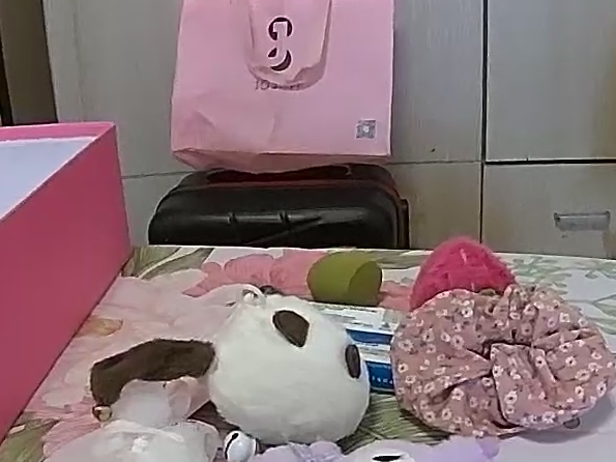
### Looking from the camera, where would a wedge on the white panda plush stop it from drifting sideways into the pink ball, left or right?
right

### If I want to set a napkin beside the floral scrunchie on the side facing the white panda plush, which side of the floral scrunchie is that in the image, right or left?
left

